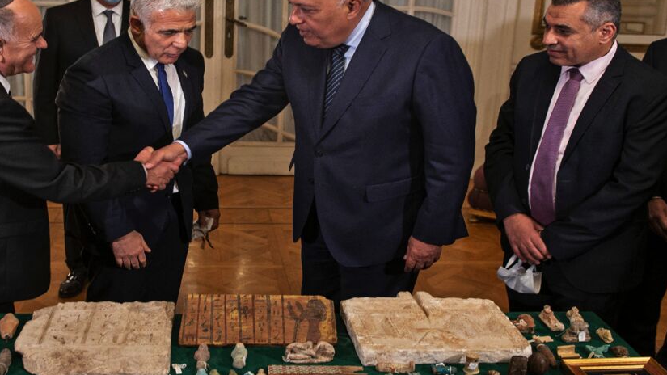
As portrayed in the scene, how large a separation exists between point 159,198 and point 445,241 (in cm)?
106

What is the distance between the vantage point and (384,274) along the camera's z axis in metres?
2.83

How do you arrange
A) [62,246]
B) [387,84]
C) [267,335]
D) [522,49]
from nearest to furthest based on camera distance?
1. [267,335]
2. [387,84]
3. [62,246]
4. [522,49]

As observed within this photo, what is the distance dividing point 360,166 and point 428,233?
0.33 meters

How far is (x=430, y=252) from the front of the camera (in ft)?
8.73

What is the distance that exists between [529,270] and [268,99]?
3.81 feet

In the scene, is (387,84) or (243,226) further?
(243,226)

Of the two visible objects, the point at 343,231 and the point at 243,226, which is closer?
the point at 343,231

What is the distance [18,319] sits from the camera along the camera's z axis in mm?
2123

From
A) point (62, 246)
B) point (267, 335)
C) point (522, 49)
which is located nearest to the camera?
point (267, 335)

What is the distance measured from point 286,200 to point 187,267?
1737 millimetres

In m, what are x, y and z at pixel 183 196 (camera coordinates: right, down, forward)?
(-0.58, 0.04, 2.92)

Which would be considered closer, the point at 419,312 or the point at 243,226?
the point at 419,312

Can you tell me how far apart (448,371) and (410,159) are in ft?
2.96

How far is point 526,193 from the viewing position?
286 cm

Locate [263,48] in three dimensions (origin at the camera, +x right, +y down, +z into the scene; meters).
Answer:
(-0.65, -1.30, 7.06)

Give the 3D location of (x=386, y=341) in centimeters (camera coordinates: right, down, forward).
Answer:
(14, 41, 206)

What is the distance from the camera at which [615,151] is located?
106 inches

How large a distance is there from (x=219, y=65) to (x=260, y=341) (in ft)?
17.0

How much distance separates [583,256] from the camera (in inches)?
108

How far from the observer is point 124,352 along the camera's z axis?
192 cm

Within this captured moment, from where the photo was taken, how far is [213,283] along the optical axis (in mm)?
4639

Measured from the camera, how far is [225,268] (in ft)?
16.0
